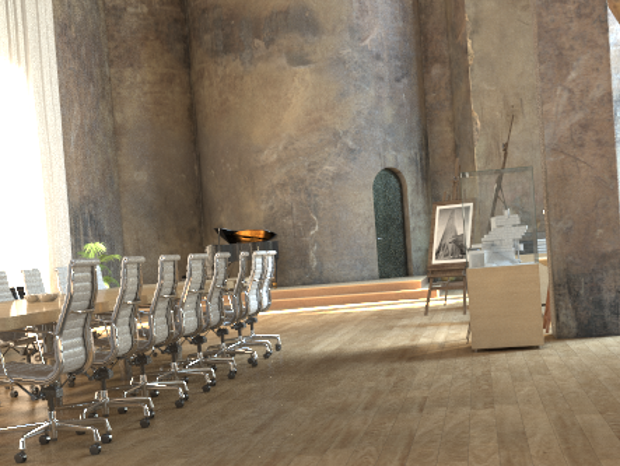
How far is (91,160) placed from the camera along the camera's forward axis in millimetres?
24369

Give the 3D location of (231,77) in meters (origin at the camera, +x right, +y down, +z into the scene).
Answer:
(-1.66, -3.23, 26.00)

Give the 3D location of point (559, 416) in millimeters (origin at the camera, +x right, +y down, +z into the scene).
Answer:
(1297, 967, 6593)

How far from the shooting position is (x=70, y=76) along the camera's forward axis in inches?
925

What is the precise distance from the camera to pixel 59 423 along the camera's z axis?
6.39 m

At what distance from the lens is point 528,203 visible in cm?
5214

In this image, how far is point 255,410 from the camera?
25.2 ft

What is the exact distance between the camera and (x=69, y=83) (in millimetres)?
23366

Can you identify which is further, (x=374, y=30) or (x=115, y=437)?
(x=374, y=30)

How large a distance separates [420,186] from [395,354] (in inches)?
616

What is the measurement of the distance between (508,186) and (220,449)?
44.4 m

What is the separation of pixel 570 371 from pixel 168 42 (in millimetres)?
19602

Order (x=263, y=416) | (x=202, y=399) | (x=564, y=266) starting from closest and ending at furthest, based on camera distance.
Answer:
(x=263, y=416)
(x=202, y=399)
(x=564, y=266)

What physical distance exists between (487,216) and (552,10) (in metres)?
40.6

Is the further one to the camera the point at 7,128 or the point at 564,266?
the point at 7,128

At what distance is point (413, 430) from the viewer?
6413 mm

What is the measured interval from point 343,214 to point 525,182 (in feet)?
82.8

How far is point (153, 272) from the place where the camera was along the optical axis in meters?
26.4

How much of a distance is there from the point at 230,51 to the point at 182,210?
3618 millimetres

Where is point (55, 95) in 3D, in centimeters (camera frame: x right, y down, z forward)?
(-457, -247, 2196)

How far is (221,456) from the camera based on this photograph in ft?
19.4

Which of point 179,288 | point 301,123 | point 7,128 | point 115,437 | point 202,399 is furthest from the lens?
point 301,123

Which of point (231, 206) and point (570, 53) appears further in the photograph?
point (231, 206)
